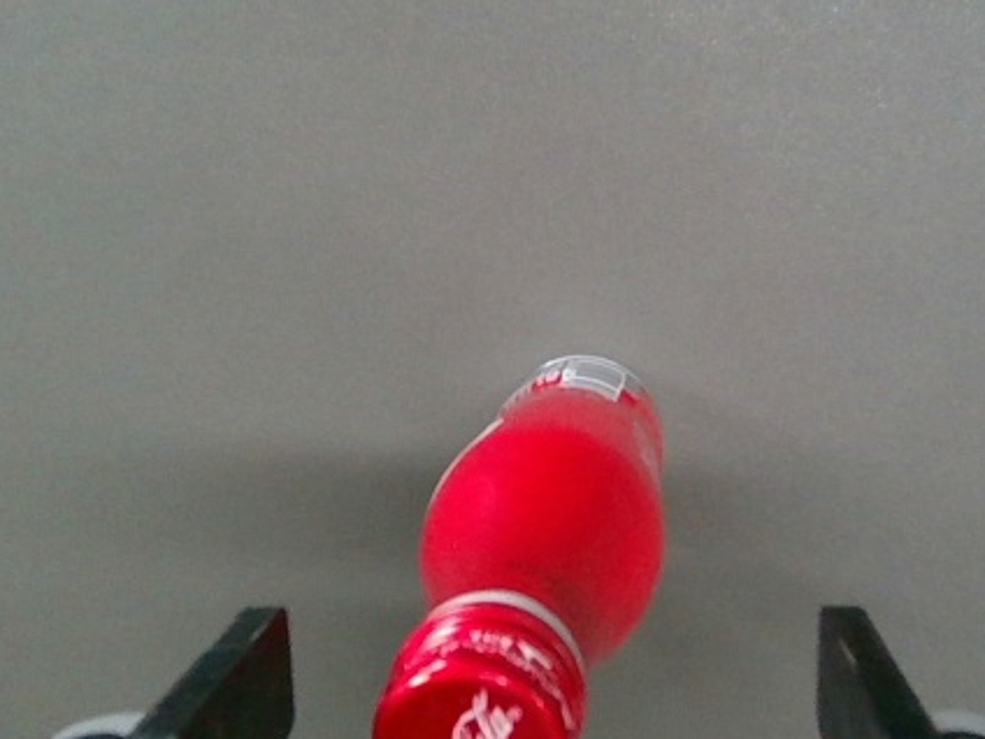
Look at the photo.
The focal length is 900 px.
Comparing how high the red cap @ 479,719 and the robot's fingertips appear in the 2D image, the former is lower.
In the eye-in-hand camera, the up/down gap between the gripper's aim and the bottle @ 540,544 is 18 mm up.
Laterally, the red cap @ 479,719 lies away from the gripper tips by 4 mm to the left.
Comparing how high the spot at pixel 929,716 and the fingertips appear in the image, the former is lower.
